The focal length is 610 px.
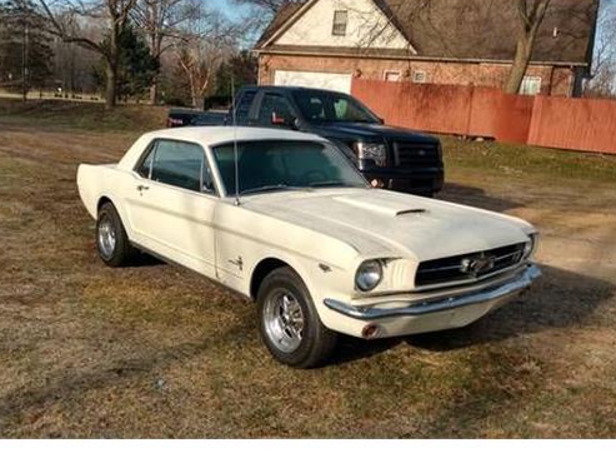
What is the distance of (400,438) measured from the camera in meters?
3.31

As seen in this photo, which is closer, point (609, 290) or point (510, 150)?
point (609, 290)

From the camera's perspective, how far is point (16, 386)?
3553 mm

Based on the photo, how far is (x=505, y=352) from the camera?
4477 millimetres

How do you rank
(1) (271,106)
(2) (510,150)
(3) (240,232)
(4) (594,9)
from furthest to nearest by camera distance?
(4) (594,9) > (2) (510,150) > (1) (271,106) > (3) (240,232)

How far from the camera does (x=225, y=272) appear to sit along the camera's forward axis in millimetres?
4349

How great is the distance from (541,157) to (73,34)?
69.0 feet

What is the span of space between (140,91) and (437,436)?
28147 mm

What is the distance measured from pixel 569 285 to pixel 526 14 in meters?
18.4

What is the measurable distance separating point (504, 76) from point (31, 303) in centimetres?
2650

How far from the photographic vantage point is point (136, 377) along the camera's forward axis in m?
3.75

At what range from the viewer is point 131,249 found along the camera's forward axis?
570cm

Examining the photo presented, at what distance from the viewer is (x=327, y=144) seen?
539cm

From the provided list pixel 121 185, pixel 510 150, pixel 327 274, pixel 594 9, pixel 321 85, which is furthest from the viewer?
pixel 321 85

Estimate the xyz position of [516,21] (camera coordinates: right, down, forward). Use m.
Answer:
(9.76, -9.80, 28.50)

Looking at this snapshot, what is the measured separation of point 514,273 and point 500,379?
28.8 inches

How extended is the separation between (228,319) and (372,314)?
1.62 m

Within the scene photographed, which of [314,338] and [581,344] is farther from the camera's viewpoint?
[581,344]

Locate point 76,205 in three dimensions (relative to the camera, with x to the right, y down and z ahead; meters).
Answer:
(-3.42, -0.38, 8.83)

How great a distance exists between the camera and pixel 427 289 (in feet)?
11.9

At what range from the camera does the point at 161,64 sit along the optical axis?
26.0 metres

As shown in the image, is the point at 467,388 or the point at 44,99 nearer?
the point at 467,388

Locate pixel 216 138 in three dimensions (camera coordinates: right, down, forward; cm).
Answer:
(-74, -76, 490)
